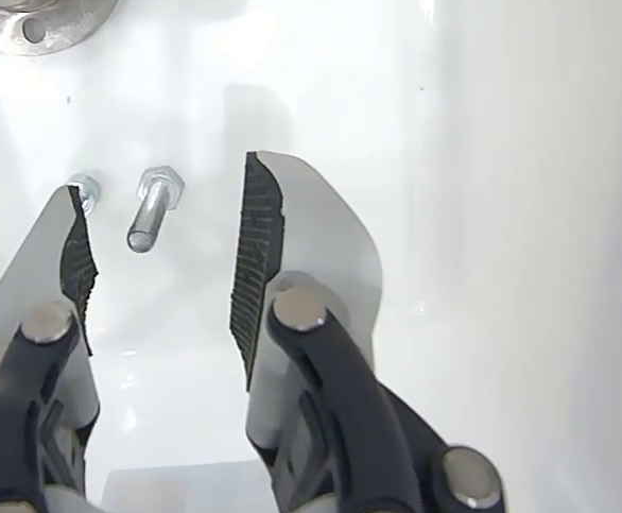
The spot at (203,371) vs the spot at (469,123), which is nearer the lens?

The spot at (469,123) is closer.

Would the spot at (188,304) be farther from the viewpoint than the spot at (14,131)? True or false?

True

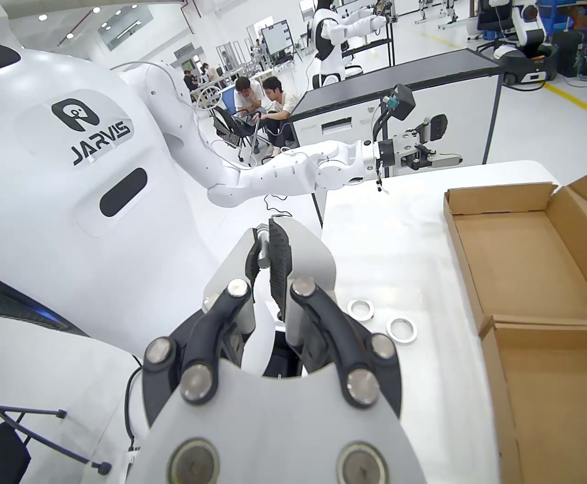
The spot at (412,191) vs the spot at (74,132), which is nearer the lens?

The spot at (74,132) is closer.

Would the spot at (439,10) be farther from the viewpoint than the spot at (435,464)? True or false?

True

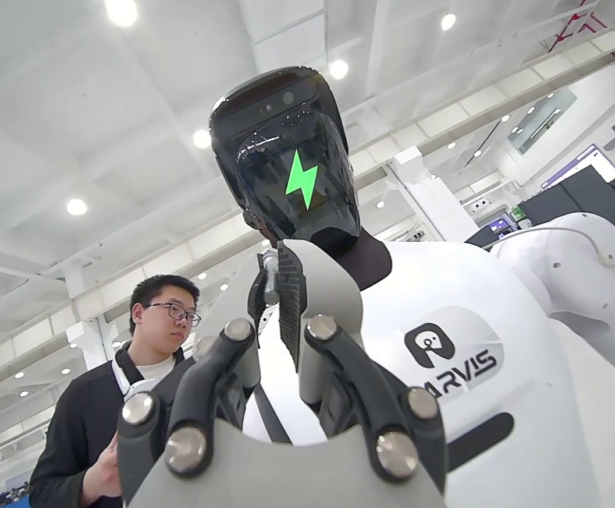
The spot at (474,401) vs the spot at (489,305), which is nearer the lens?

The spot at (474,401) is closer.

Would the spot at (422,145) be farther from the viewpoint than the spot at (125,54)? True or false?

True

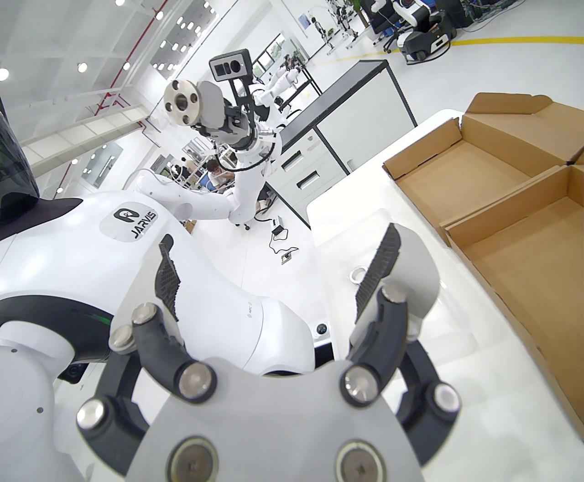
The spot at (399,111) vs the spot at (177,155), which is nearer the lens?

The spot at (399,111) is closer.

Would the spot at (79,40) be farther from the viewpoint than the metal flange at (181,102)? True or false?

True

